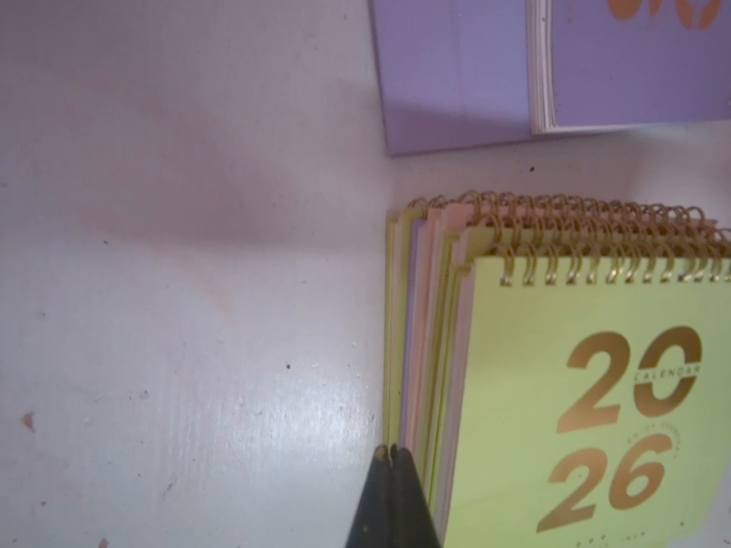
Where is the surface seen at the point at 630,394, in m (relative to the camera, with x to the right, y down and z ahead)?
(0.103, 0.044, 0.122)

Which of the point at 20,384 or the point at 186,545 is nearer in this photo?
the point at 20,384

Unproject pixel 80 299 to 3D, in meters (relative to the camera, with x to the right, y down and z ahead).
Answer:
(-0.109, 0.010, 0.135)

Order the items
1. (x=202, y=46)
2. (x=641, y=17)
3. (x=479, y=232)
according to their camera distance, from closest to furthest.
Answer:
(x=479, y=232), (x=202, y=46), (x=641, y=17)

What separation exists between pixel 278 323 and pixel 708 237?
0.630ft

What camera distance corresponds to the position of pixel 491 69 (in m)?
0.15

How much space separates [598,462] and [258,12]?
0.698ft

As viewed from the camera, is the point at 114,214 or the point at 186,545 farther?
the point at 186,545

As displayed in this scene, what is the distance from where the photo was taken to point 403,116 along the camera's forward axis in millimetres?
149

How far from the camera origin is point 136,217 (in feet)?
0.44

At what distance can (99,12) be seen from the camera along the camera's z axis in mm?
122

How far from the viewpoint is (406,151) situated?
151 mm

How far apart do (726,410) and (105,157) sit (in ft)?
0.91

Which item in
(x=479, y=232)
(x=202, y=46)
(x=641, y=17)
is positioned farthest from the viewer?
(x=641, y=17)

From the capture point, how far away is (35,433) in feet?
0.46

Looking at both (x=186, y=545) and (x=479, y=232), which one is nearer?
(x=479, y=232)

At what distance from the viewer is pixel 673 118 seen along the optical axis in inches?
6.66

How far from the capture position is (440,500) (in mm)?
121

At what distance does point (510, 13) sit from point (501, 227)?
10.5 centimetres

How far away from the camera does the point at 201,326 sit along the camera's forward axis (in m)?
0.15

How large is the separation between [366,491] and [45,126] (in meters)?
0.15

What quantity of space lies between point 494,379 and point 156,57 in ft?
0.53

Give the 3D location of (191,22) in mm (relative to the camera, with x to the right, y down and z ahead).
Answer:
(-63, -86, 128)
